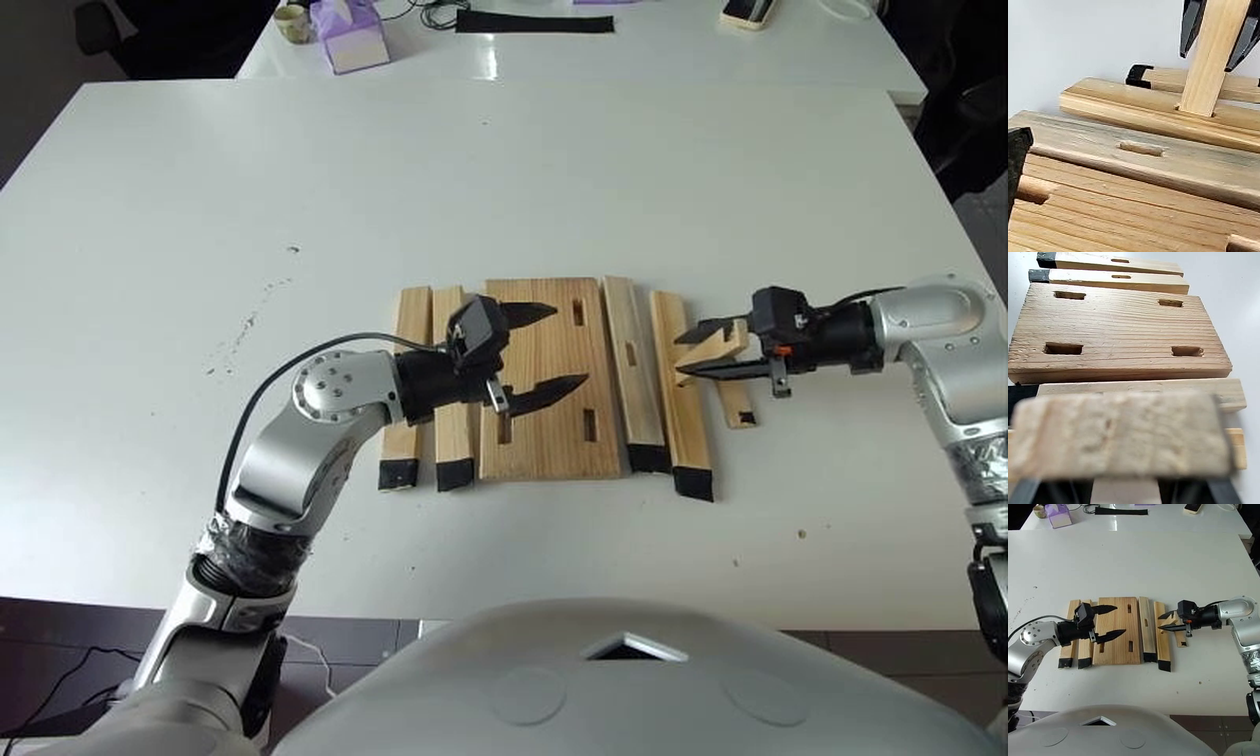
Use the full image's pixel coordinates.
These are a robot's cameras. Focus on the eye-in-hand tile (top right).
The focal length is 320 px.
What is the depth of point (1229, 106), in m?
0.24
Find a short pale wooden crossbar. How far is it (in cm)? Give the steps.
Pixel: (1216, 30)
Endpoints: (1204, 13), (1241, 26)
Size in the image = √((1241 - 1204)² + (26 - 13)²) = 39 px
Physical size ≈ 2.4 cm
Depth = focal length × physical size / size in the image = 320 × 2.4 / 39 = 19.7 cm
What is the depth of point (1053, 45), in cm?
36.8
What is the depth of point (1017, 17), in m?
0.43
